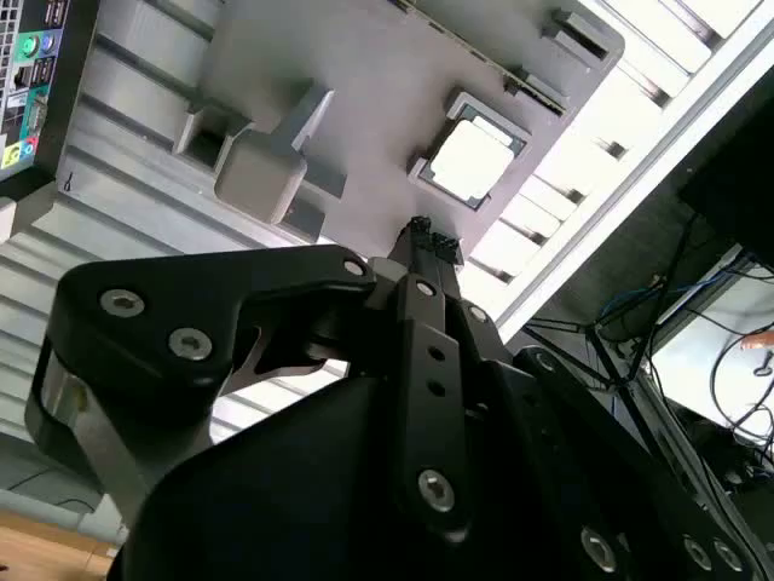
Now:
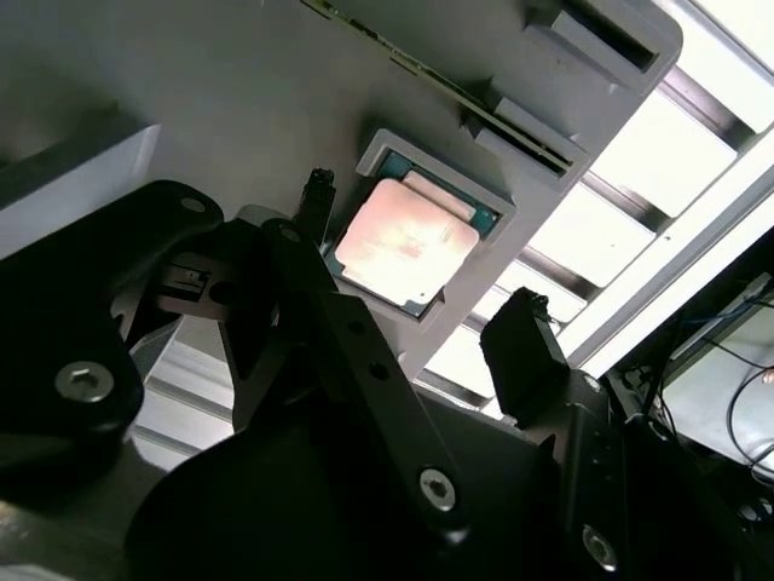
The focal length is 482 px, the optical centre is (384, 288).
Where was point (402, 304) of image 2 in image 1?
[466, 199]
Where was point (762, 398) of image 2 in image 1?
[741, 364]
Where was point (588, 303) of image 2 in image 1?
[577, 206]
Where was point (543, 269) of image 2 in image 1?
[549, 184]
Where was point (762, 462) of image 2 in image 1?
[742, 425]
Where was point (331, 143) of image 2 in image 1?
[431, 101]
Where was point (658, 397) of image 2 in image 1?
[647, 362]
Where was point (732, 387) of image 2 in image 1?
[714, 354]
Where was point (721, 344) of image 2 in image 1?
[703, 313]
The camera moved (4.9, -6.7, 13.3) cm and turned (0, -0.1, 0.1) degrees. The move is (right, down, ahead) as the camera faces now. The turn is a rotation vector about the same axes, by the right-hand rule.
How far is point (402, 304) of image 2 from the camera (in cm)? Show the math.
In image 1: (466, 199)
Lens distortion: small
With the camera's turn undone = (466, 199) rotated by (0, 0.1, -0.1) degrees = (467, 199)
Parallax in y = 199 − 304 = -105 px
Pixels from centre = 199 − 288 = -89 px
Depth = (focal length × move down − pixels from centre × move ahead) ÷ parallax = (482 × (-6.7) − (-89) × 13.3) ÷ (-105) = (-3229.4 − (-1183.7)) ÷ (-105) = -2045.7 ÷ (-105) = 19.5 cm
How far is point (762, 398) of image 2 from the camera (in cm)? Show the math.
In image 1: (741, 364)
Lens distortion: small
With the camera's turn undone = (741, 364) rotated by (0, 0.1, -0.1) degrees = (742, 363)
Parallax in y = 363 − 398 = -35 px
Pixels from centre = 363 − 288 = 75 px
Depth = (focal length × move down − pixels from centre × move ahead) ÷ parallax = (482 × (-6.7) − 75 × 13.3) ÷ (-35) = (-3229.4 − 997.5) ÷ (-35) = -4226.9 ÷ (-35) = 120.8 cm
